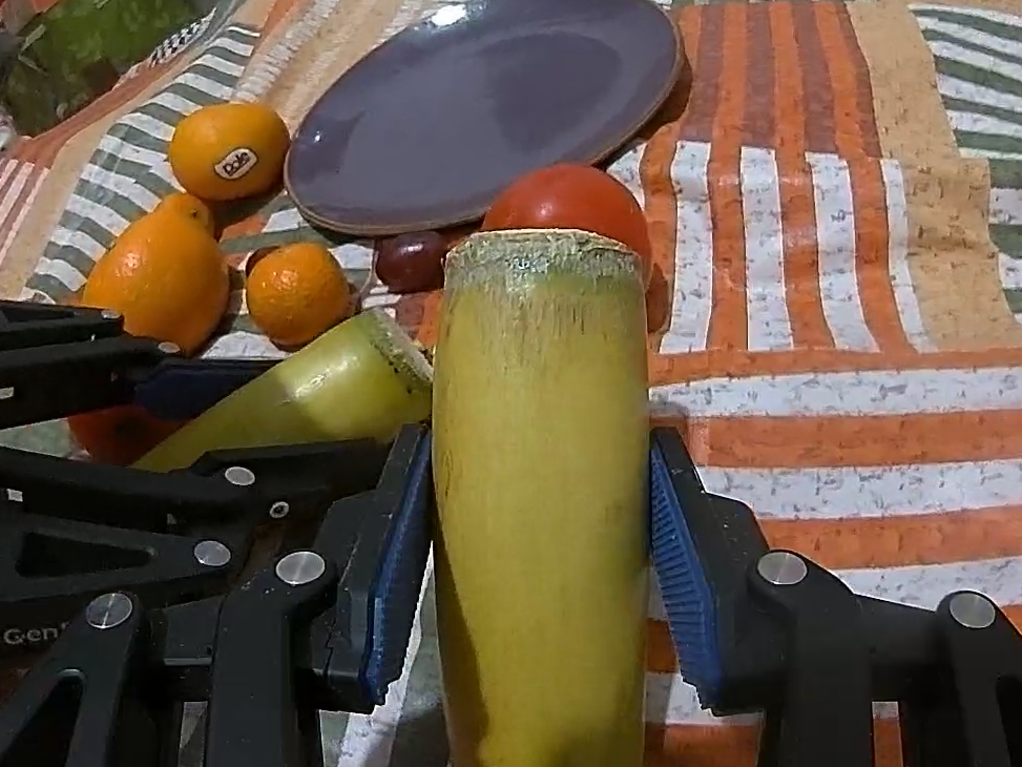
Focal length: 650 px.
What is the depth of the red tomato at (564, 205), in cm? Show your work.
Physical span ≈ 4.1 cm
Opposite edges: (506, 189), (648, 228)
Span in the image = √((648 - 506)² + (228 - 189)²) = 147 px
Depth = focal length × physical span / span in the image = 650 × 4.1 / 147 = 18.1 cm
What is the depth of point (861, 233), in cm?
18.7
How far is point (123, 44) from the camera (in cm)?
126.7
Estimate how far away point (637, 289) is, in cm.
11.1
